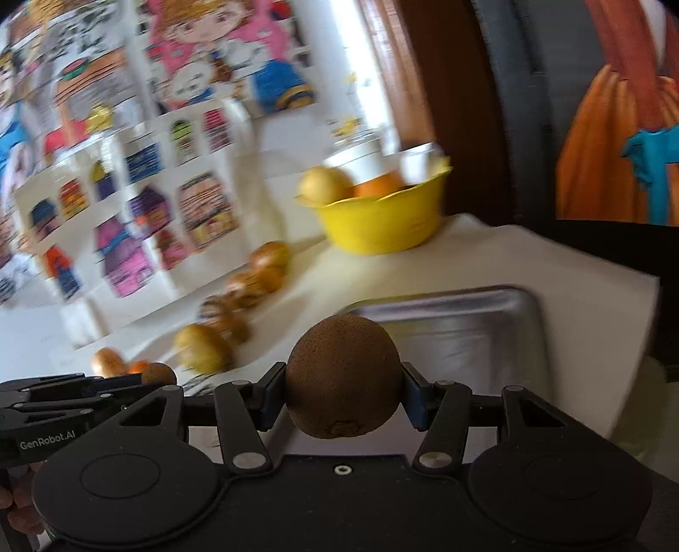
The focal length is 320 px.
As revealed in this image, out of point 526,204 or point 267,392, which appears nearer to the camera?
point 267,392

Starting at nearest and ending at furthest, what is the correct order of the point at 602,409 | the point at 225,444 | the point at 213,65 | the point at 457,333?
the point at 225,444 → the point at 602,409 → the point at 457,333 → the point at 213,65

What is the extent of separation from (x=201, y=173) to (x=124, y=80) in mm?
193

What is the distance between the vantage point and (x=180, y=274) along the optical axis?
41.2cm

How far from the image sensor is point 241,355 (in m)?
0.326

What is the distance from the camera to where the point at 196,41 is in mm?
315

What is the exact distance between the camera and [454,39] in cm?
39.1

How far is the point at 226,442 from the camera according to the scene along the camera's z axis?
0.061 meters

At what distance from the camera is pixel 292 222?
1.644 ft

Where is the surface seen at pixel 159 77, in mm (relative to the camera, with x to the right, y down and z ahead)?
(-255, -300, 311)

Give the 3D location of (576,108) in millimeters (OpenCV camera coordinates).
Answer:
(450, -355, 409)

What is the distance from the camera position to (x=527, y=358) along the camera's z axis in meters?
0.198

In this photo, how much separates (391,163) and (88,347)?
52.1 centimetres

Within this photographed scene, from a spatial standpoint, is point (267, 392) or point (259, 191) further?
point (259, 191)

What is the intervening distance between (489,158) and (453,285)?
34.9 cm

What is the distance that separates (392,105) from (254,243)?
0.309 m

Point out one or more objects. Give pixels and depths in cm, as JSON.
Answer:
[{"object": "bigger kiwi", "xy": [343, 375], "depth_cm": 11.1}]

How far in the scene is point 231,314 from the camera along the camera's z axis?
35.6 centimetres
